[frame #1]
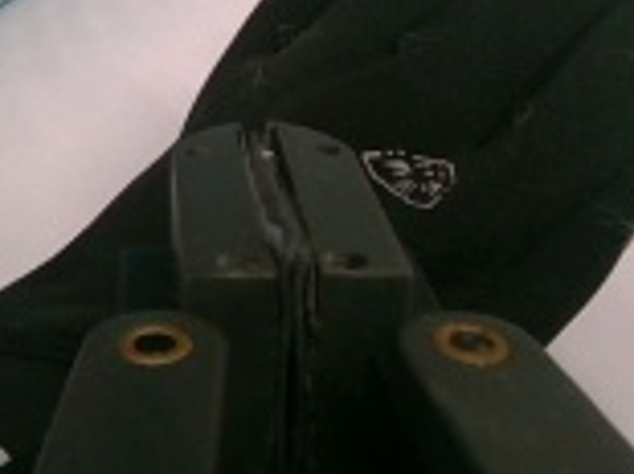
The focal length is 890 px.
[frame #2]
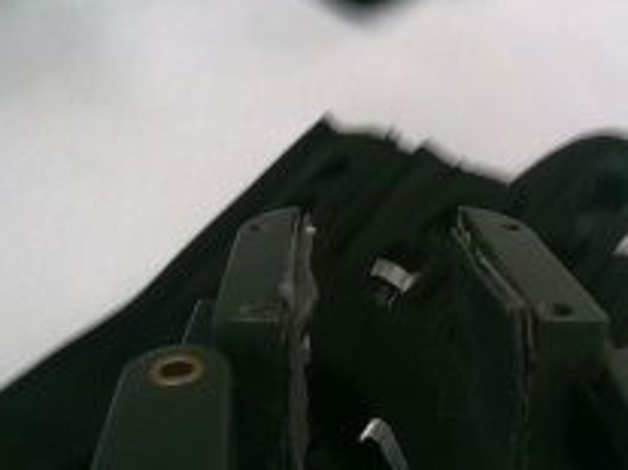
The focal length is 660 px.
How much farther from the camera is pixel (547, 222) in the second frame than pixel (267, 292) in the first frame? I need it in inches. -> 3.2 inches.
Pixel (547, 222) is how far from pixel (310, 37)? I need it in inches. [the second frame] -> 3.9 inches.
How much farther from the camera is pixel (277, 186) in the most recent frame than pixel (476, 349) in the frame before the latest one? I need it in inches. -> 4.3 inches.
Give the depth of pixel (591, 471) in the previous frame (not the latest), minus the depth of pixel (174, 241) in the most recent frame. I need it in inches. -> -4.7 inches.
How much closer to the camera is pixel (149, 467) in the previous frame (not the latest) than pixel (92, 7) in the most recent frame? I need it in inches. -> 6.8 inches.
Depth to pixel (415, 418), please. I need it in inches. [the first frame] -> 2.8 inches.
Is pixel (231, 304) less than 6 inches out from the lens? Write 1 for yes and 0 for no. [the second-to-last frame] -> 1
